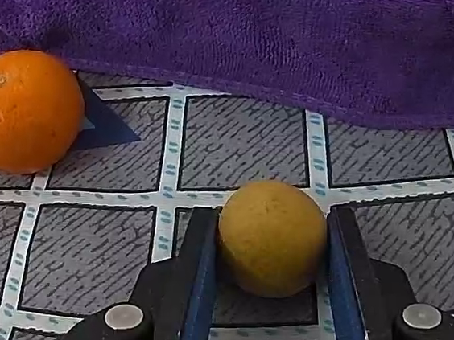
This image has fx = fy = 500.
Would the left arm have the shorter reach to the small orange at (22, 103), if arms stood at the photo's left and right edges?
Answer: yes
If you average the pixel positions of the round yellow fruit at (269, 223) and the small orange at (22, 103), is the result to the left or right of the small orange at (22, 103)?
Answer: right
